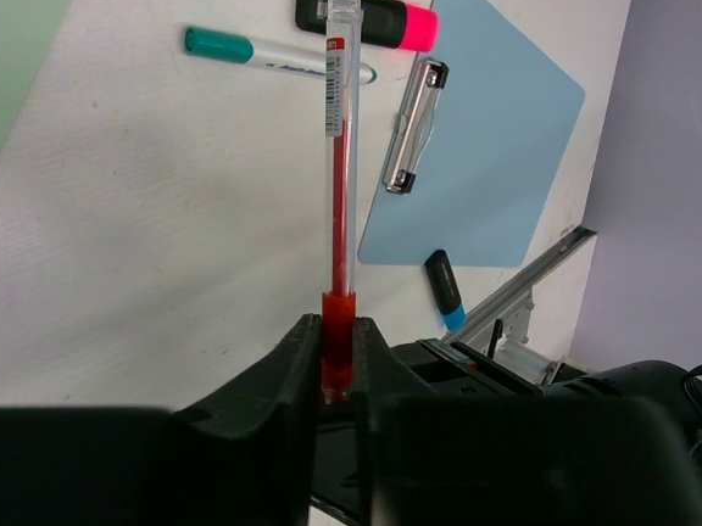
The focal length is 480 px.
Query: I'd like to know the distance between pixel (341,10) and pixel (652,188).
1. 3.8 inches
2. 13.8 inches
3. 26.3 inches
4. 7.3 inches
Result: 3.
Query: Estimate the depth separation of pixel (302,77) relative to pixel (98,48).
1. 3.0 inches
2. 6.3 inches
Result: 1.
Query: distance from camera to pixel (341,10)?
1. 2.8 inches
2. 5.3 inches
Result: 2.
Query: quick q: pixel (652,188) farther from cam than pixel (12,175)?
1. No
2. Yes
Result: 2.
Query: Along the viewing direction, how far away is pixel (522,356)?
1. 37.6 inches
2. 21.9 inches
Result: 2.
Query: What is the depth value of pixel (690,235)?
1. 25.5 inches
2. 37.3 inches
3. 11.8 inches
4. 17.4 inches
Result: 1.
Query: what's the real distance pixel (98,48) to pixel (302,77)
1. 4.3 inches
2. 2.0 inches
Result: 1.
